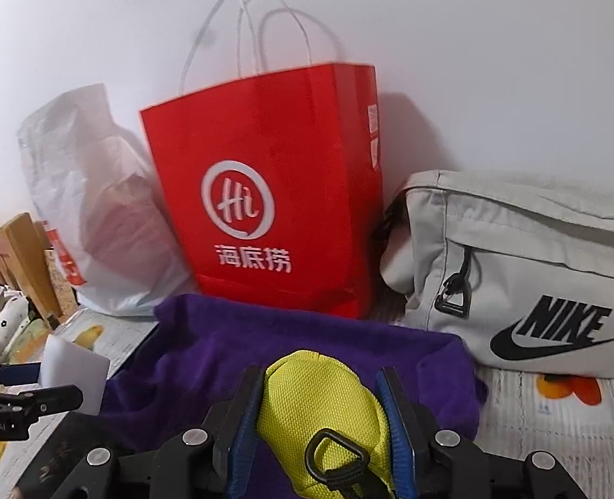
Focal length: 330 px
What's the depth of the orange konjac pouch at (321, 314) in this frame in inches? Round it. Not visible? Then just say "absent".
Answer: absent
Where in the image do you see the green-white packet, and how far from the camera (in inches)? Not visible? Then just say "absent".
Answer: absent
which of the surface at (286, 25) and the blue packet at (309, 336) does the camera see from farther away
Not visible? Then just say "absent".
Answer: absent
